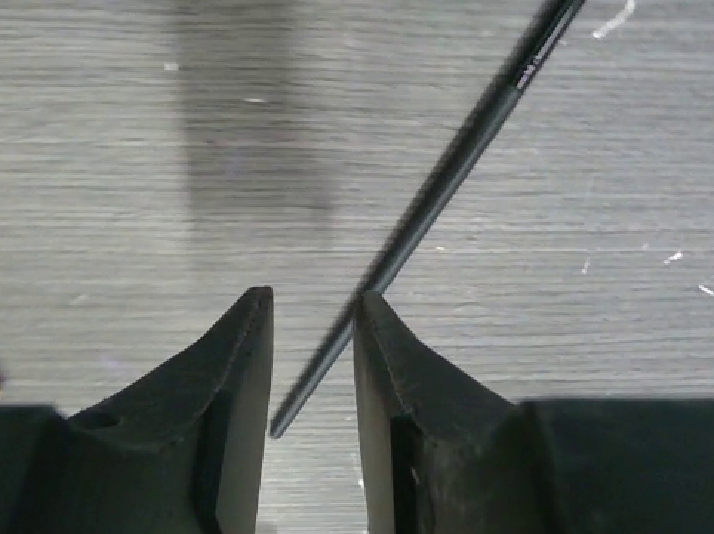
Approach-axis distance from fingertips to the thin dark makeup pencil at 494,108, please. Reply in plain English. Measured along the approach axis, the fingertips are short of the thin dark makeup pencil at 494,108 by 4.3 cm.
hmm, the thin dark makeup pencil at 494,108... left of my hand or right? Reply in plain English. From the hand's current position, the thin dark makeup pencil at 494,108 is to the right.
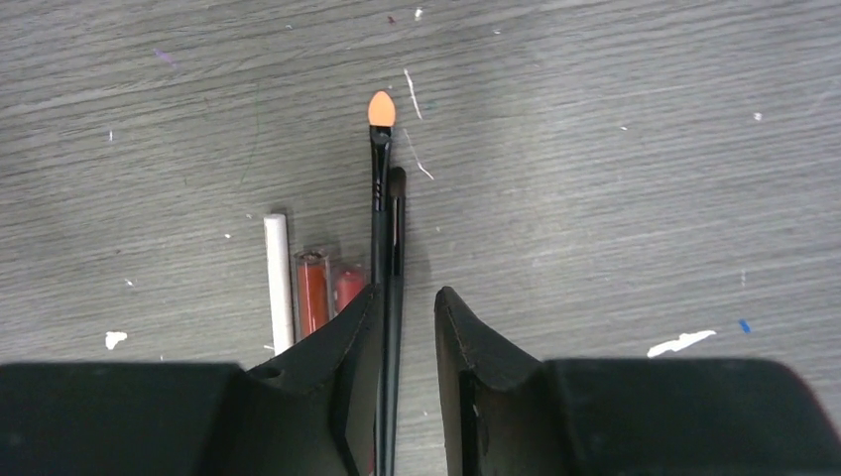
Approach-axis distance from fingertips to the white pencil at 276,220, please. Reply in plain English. Measured along the approach axis, the fingertips are short of the white pencil at 276,220 by 2.4 cm.
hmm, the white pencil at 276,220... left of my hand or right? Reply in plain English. From the hand's current position, the white pencil at 276,220 is to the left.
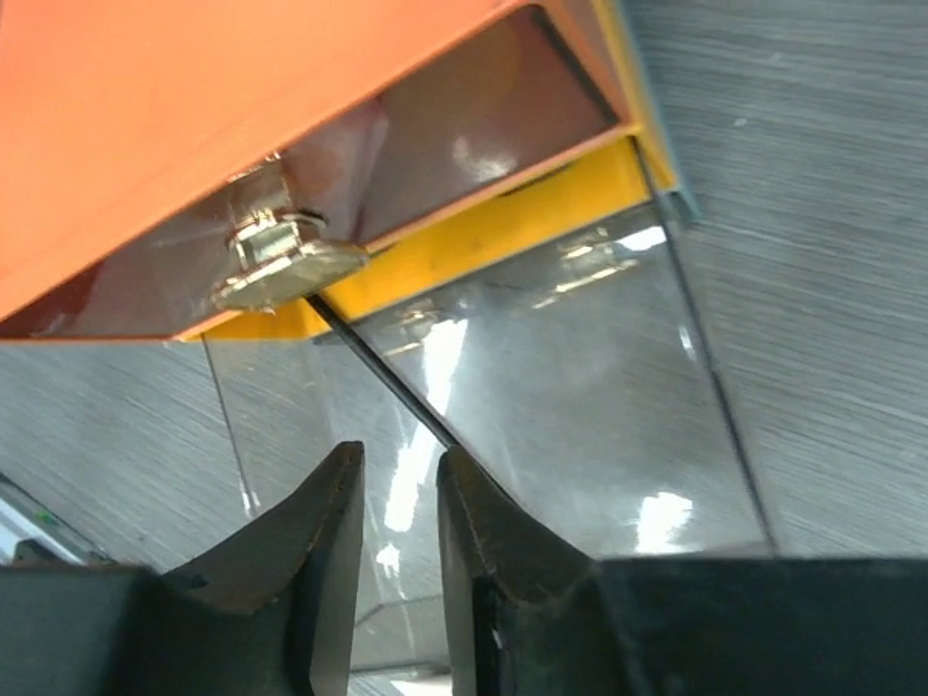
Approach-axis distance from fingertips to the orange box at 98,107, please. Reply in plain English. Measured along the approach axis, the fingertips are short of the orange box at 98,107 by 5.6 cm.
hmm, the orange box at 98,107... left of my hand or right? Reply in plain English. From the hand's current position, the orange box at 98,107 is to the left.
